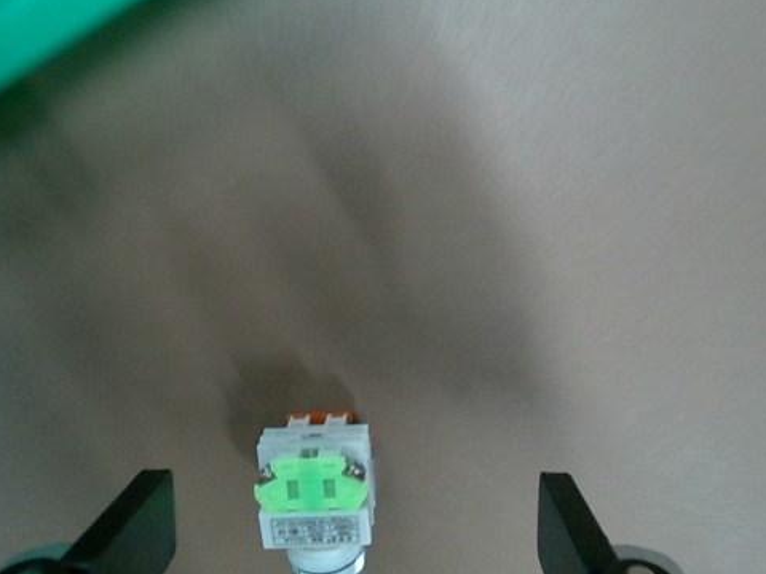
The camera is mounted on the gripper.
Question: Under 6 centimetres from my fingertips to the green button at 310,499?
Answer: Yes

